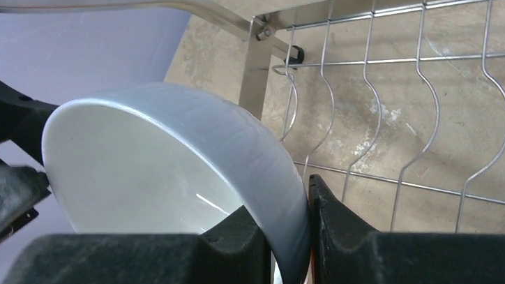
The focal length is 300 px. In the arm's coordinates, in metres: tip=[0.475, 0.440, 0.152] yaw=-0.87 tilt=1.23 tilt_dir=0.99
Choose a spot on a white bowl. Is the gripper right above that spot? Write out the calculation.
White bowl: at (160, 155)
Going straight down, the gripper lands at: (392, 195)
Error right in the picture ≈ -0.047 m
Error up in the picture ≈ 0.011 m
Picture right, in the arm's axes = (cos(yaw), sin(yaw)) = (cos(-0.87), sin(-0.87)) = (0.645, -0.764)
Picture up, in the arm's axes = (-sin(yaw), cos(yaw)) = (0.764, 0.645)
Move = error right × picture right + error up × picture up = -0.047 × (0.645, -0.764) + 0.011 × (0.764, 0.645) = (-0.022, 0.043) m
Target = tip + move = (0.475, 0.440) + (-0.022, 0.043) = (0.453, 0.483) m
Distance to move = √((-0.022)² + 0.043²) = 0.048 m
Lined up (within 0.02 m)? 0.048 ≥ 0.02, so no
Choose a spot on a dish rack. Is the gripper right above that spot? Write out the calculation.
Dish rack: at (437, 70)
Going straight down, the gripper lands at: (392, 195)
Error right in the picture ≈ 0.046 m
Error up in the picture ≈ 0.093 m
Picture right, in the arm's axes = (cos(yaw), sin(yaw)) = (cos(-0.87), sin(-0.87)) = (0.645, -0.764)
Picture up, in the arm's axes = (-sin(yaw), cos(yaw)) = (0.764, 0.645)
Move = error right × picture right + error up × picture up = 0.046 × (0.645, -0.764) + 0.093 × (0.764, 0.645) = (0.101, 0.025) m
Target = tip + move = (0.475, 0.440) + (0.101, 0.025) = (0.576, 0.465) m
Distance to move = √(0.101² + 0.025²) = 0.104 m
Lined up (within 0.02 m)? 0.104 ≥ 0.02, so no
